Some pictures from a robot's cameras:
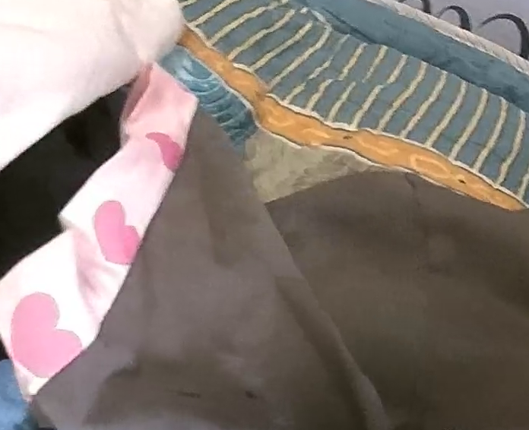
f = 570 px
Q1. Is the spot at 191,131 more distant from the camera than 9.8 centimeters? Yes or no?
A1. Yes.

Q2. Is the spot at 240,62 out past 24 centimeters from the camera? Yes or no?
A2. Yes.

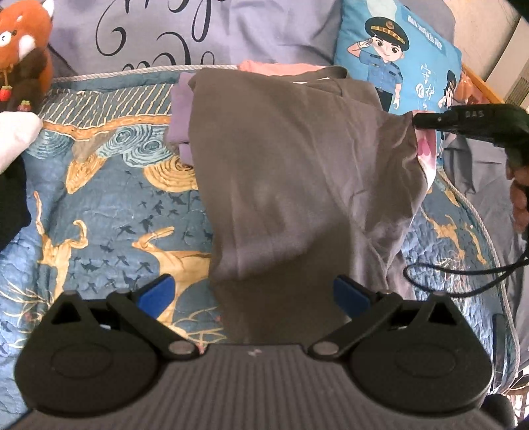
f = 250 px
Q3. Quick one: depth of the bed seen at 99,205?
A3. 22.7 centimeters.

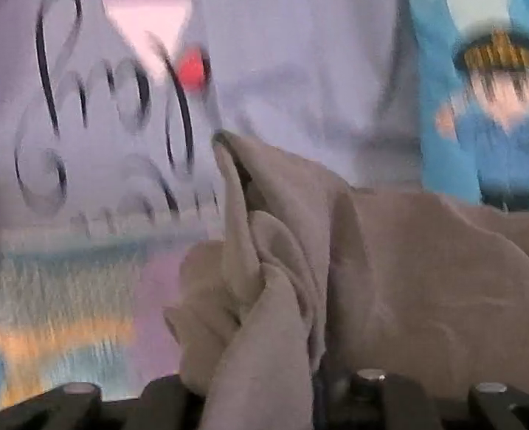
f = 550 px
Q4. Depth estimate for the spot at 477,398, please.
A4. 9.4 centimeters.

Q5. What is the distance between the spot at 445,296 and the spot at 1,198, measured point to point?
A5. 61.3 centimeters.

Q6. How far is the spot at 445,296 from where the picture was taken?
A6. 15.6 centimeters.

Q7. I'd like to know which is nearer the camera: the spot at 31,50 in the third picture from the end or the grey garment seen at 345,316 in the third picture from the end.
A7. The spot at 31,50 in the third picture from the end.

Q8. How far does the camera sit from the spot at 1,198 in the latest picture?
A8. 63.2 centimeters.

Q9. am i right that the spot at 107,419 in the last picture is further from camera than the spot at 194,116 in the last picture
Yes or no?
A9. No.

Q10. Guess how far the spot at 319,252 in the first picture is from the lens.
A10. 22.9 centimeters.

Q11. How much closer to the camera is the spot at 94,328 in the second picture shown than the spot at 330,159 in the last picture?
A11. 56.4 centimeters.

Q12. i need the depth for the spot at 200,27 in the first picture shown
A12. 32.5 centimeters.

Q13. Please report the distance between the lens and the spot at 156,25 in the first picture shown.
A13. 26.5 centimeters.

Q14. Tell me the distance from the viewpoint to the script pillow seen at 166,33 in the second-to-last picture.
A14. 35.3 centimeters.

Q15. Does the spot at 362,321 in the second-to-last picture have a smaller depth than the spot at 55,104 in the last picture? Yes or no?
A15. Yes.

